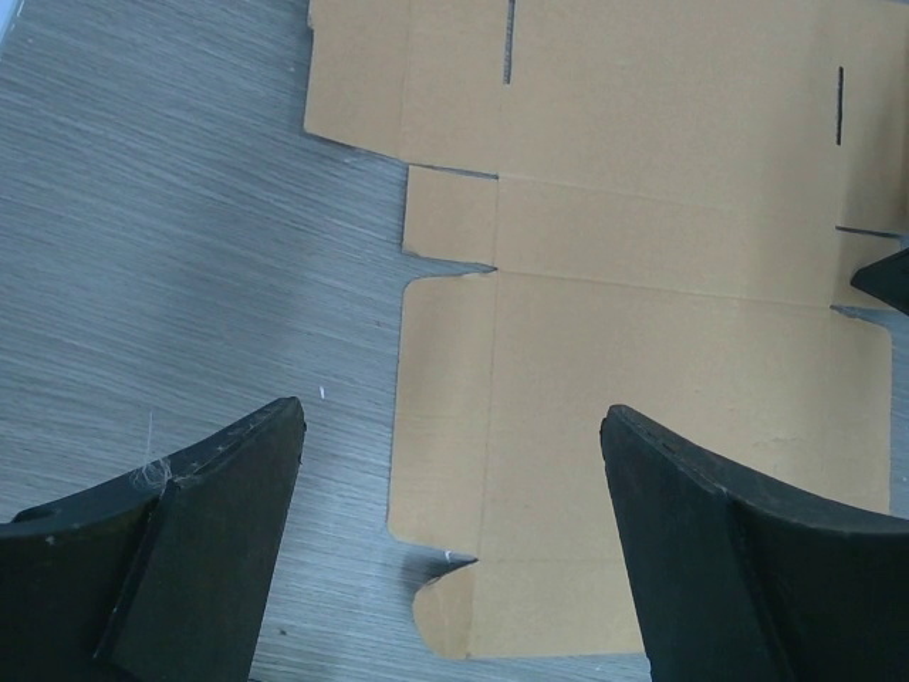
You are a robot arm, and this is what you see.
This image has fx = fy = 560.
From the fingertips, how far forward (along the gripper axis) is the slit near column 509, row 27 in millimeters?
304

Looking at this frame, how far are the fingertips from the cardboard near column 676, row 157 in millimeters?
312

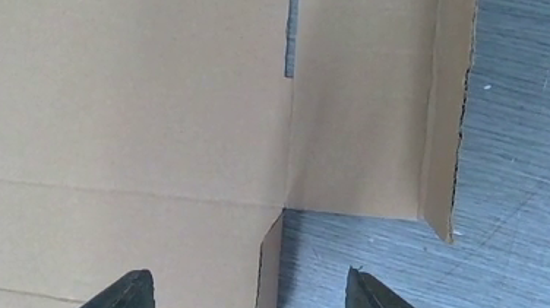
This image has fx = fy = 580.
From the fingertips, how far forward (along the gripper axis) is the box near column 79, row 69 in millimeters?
155

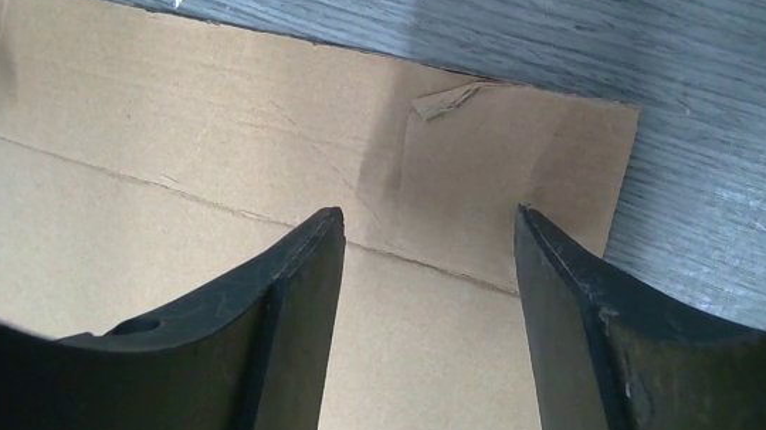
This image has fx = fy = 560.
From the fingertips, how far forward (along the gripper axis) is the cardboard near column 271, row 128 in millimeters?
32

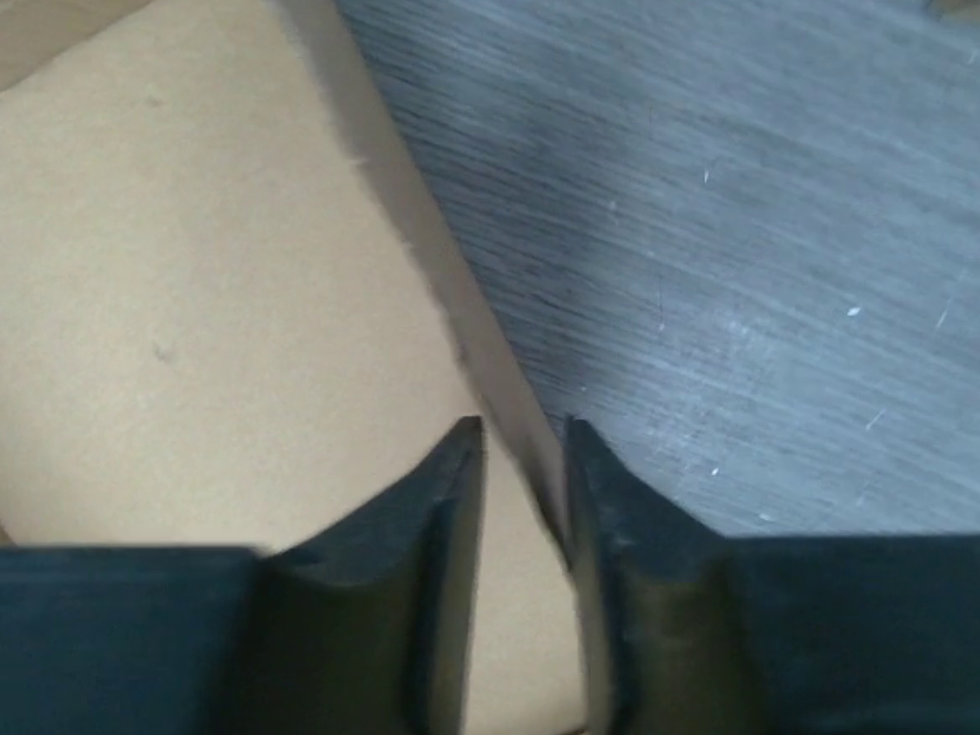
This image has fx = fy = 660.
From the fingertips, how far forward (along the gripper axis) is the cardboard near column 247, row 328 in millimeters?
41

